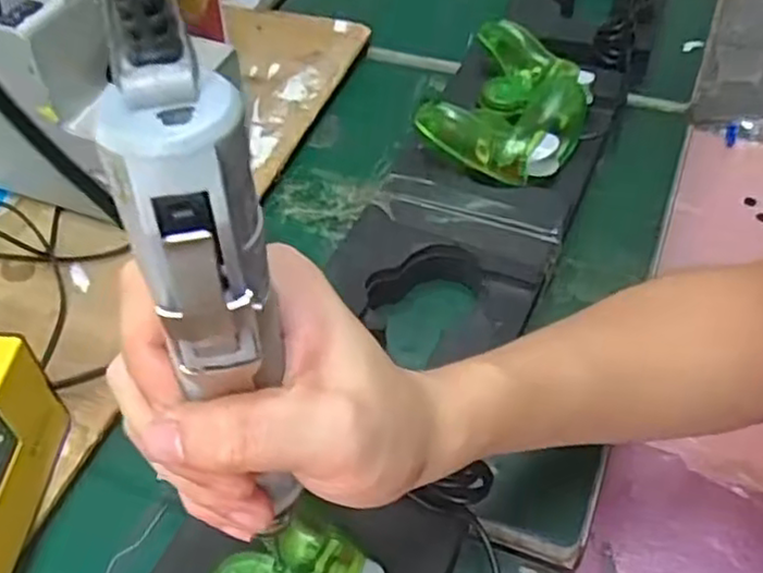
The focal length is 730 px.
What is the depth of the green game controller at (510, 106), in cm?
52.7
